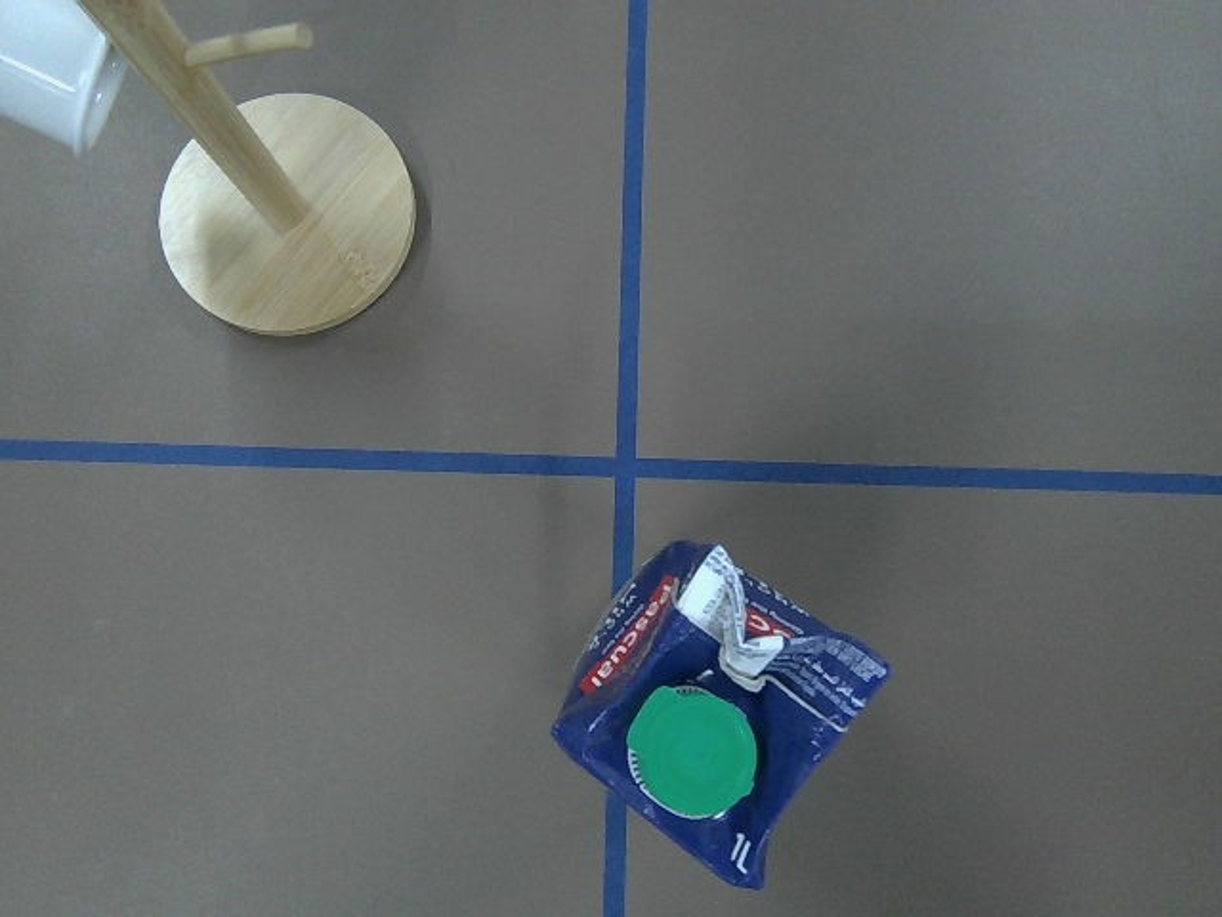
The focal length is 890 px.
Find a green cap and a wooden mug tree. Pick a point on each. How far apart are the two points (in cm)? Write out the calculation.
Green cap: at (690, 736), depth ≈ 22.7 cm
Wooden mug tree: at (287, 220), depth ≈ 42.9 cm
Difference across the image ≈ 25.7 cm
Depth difference = 42.9 - 22.7 = 20.2 cm
Straight-line distance = sqrt(difference across the image^2 + depth difference^2) = sqrt(25.7^2 + 20.2^2) = 32.7 cm
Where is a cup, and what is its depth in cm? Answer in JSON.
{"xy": [62, 67], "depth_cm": 30.7}
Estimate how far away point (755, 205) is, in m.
0.454
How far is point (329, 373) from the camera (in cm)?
44.0
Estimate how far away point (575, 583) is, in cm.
42.5
